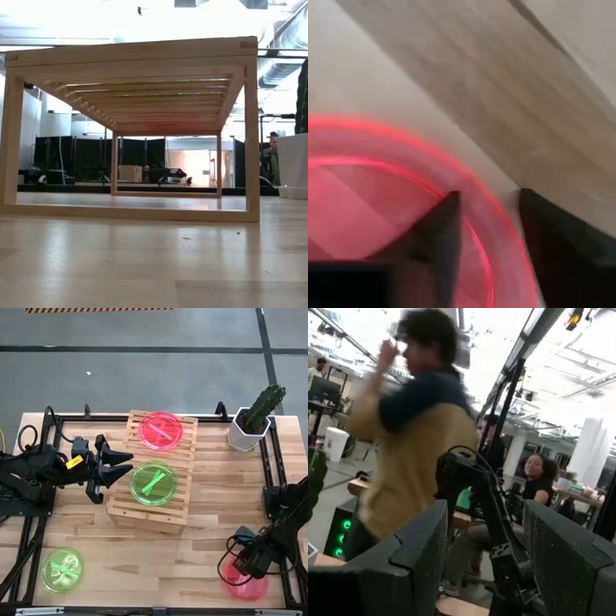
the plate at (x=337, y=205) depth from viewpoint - 0.118 m
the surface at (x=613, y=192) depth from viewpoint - 0.094 m
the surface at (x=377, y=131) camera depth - 0.106 m
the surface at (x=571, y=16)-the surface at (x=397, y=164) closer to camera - the surface at (x=571, y=16)
